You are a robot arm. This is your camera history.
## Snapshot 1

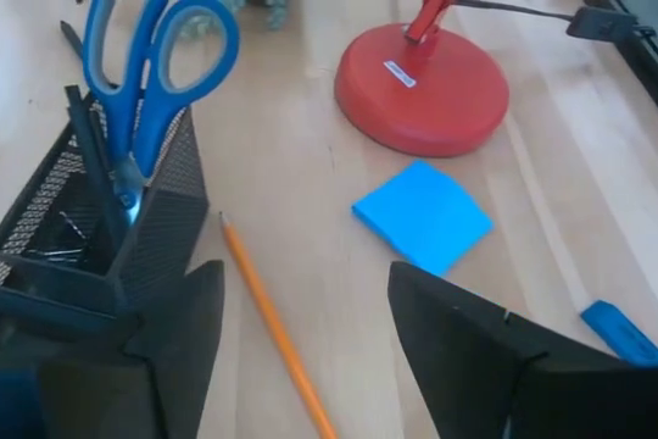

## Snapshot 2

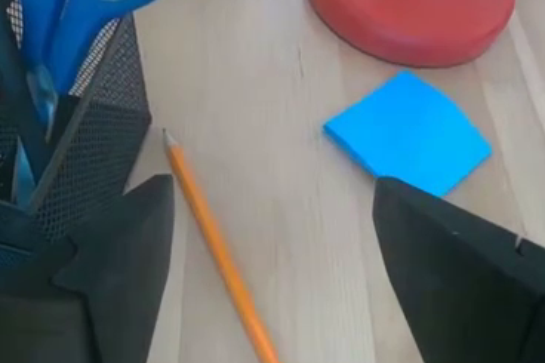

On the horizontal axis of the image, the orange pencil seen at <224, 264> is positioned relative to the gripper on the left.
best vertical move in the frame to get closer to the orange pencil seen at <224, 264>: down
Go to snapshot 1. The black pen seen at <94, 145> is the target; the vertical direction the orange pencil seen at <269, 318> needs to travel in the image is up.
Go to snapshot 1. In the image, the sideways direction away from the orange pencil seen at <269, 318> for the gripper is right.
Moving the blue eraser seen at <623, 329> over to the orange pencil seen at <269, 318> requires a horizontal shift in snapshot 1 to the left.
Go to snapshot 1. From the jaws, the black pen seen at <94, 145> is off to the left as seen in the photo.
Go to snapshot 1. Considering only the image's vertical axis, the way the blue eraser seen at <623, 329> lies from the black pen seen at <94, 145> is down.
